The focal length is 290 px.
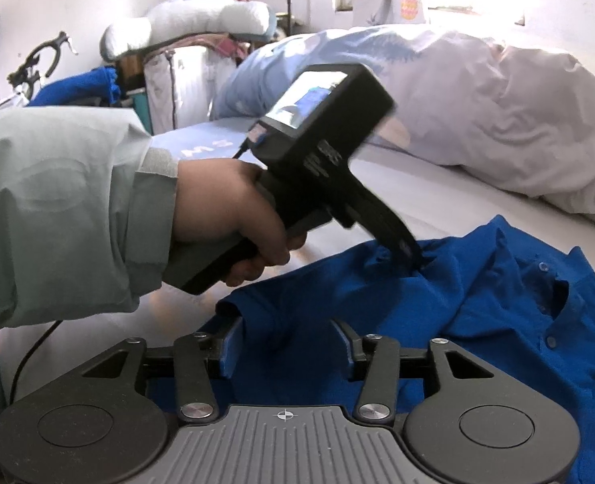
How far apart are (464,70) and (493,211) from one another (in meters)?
0.29

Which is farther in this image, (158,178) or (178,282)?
(178,282)

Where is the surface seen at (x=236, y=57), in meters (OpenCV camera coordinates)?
(-0.260, -0.811, 1.142)

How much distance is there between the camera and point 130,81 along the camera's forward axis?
137.6 cm

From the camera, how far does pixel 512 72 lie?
0.40m

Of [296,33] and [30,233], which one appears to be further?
[296,33]

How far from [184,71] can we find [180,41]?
192 mm

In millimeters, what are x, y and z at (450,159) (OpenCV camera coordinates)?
(290, -156, 509)

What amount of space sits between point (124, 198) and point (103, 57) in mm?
1282

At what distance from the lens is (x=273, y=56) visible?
2.525 feet

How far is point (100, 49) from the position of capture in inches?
34.86

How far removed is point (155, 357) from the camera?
0.254 ft

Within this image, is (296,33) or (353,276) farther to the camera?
(296,33)

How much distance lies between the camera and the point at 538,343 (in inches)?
7.19

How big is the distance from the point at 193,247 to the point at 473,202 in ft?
1.36

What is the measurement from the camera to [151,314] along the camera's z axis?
0.22 metres

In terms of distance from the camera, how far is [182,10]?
0.98 m

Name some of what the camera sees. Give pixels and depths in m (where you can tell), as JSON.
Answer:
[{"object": "bed", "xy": [430, 183], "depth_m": 0.464}, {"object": "pale green sleeve", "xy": [61, 219]}]
